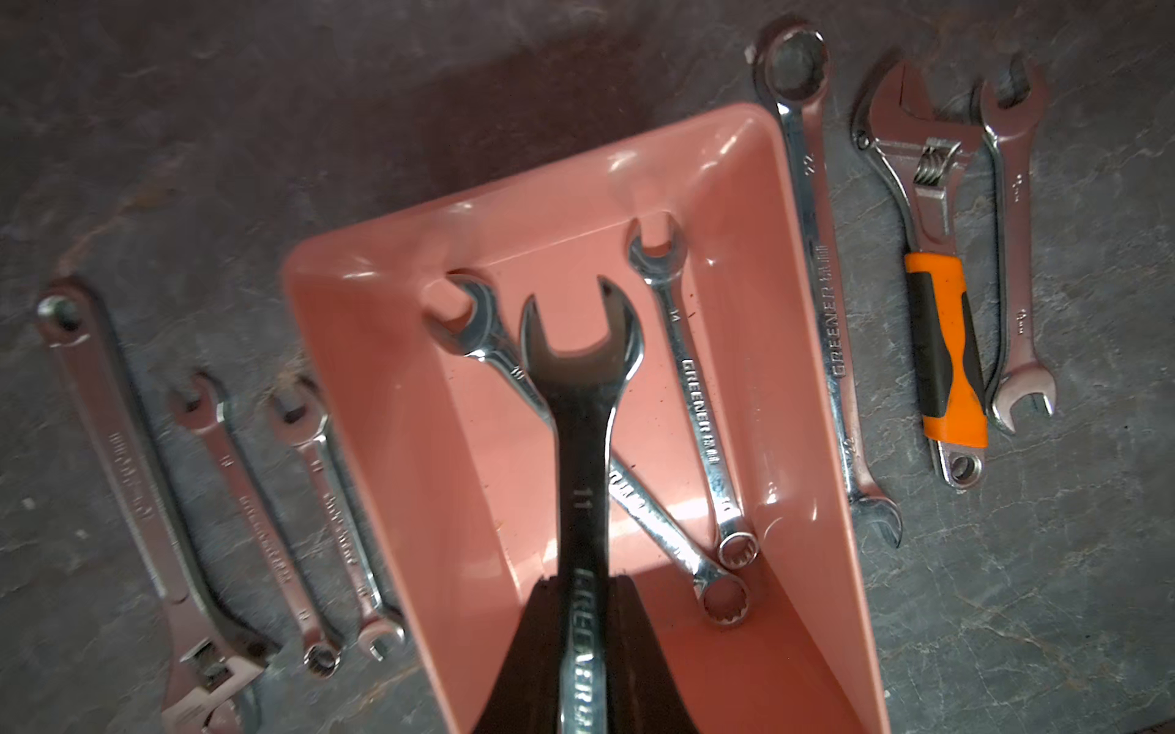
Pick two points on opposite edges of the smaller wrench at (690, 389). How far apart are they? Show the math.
Physical size ≈ 16.5 cm
Edge pixels: (658, 256), (734, 569)
Apparent size = √((734 - 658)² + (569 - 256)²) = 322 px
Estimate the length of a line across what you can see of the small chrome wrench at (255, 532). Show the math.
Physical size ≈ 15.9 cm
Edge pixels: (194, 402), (325, 677)
Apparent size = √((325 - 194)² + (677 - 402)²) = 305 px
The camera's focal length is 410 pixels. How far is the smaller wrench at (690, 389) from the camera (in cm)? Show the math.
Depth = focal length × physical size / apparent size = 410 × 16.5 / 322 = 21.0 cm
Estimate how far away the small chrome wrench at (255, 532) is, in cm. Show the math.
Depth = focal length × physical size / apparent size = 410 × 15.9 / 305 = 21.4 cm
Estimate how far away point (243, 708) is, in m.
0.23
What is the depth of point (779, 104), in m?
0.20
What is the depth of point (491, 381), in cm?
21.5
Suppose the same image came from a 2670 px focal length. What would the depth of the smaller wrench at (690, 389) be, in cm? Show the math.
Depth = focal length × physical size / apparent size = 2670 × 16.5 / 322 = 136.8 cm
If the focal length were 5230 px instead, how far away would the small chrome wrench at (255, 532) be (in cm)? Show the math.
Depth = focal length × physical size / apparent size = 5230 × 15.9 / 305 = 272.6 cm
